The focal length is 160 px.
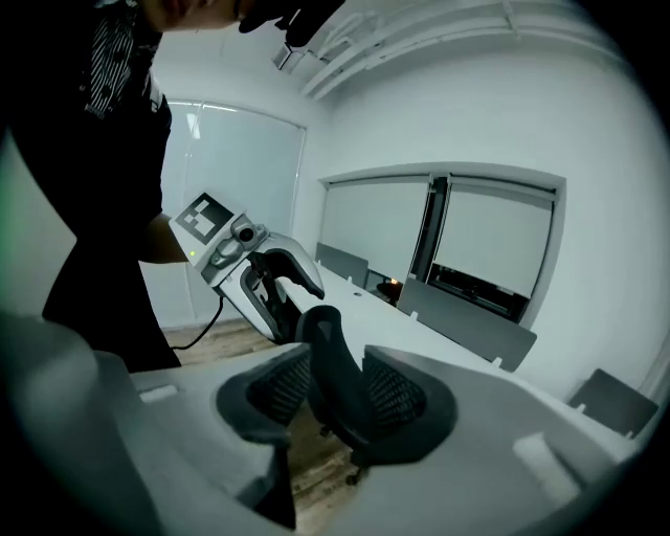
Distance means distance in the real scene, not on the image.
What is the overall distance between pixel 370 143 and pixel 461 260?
1309mm

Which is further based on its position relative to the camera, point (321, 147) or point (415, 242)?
point (321, 147)

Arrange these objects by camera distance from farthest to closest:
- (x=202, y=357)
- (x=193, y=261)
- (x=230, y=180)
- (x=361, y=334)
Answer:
(x=230, y=180) → (x=202, y=357) → (x=361, y=334) → (x=193, y=261)

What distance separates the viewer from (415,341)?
0.781 m

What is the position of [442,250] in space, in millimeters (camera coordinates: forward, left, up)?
(1049, -803, 114)

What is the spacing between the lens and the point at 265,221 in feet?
5.838

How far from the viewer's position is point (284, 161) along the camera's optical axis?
65.09 inches

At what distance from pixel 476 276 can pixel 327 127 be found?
2.388 metres

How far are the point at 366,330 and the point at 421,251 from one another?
2.553ft

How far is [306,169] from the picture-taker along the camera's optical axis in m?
1.831

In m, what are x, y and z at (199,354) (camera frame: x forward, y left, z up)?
(1.174, 1.351, -0.885)

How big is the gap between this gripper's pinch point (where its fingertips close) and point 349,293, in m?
1.195

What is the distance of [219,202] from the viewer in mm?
150

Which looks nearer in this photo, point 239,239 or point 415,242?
point 239,239

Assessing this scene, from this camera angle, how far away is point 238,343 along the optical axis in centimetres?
148.8

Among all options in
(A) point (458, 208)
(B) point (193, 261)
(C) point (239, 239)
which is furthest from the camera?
(A) point (458, 208)

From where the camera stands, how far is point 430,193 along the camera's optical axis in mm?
1070

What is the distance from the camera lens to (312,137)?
1.706 m

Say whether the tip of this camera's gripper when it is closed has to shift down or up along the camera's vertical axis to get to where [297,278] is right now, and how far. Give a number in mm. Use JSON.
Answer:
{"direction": "up", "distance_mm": 35}

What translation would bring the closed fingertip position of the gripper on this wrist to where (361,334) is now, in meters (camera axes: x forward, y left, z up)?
(0.706, -0.153, -0.318)

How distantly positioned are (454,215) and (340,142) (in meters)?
1.518

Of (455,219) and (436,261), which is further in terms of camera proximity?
(436,261)

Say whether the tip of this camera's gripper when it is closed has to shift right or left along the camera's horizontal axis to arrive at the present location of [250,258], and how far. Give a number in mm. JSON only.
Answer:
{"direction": "left", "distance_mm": 99}

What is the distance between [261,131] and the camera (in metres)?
1.367

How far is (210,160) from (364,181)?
1.645m

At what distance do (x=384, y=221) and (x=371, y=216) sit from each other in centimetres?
17.6

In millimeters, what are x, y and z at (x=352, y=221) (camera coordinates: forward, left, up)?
(1737, -198, 501)
